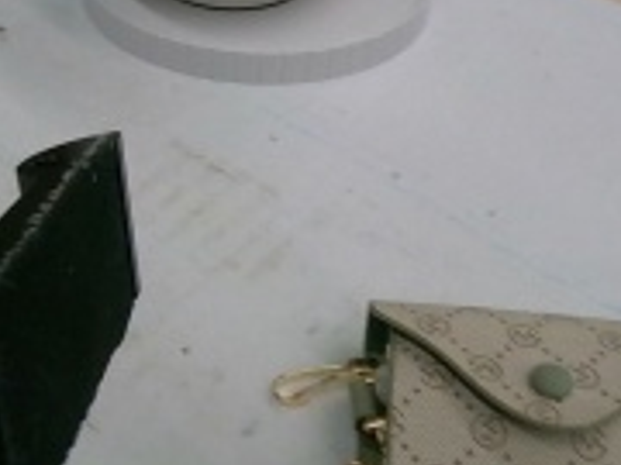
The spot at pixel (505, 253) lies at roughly 25 cm from the camera.
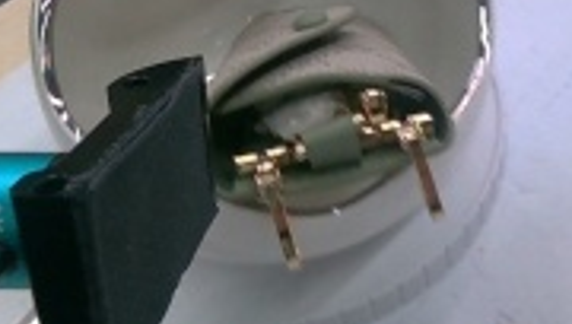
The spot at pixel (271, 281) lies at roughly 23 cm from the camera.
